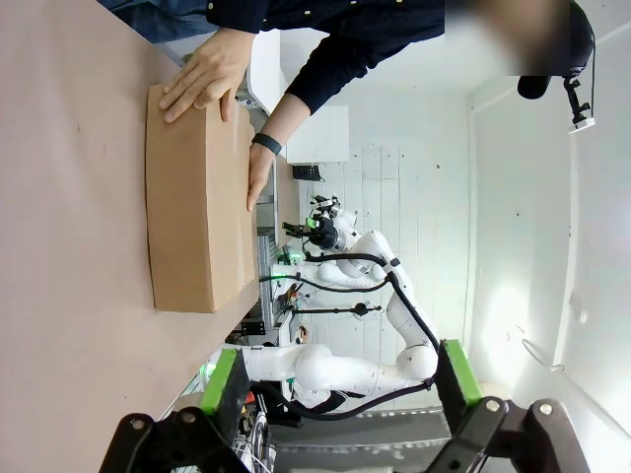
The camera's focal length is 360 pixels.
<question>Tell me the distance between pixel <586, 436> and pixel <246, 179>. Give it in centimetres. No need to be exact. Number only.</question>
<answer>249</answer>
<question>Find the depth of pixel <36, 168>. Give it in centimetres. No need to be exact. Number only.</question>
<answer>27</answer>
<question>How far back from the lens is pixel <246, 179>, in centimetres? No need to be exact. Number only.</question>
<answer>71</answer>
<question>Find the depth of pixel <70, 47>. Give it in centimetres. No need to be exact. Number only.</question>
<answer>29</answer>
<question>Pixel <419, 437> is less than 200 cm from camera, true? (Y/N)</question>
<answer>N</answer>
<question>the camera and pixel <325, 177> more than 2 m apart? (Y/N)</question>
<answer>Y</answer>
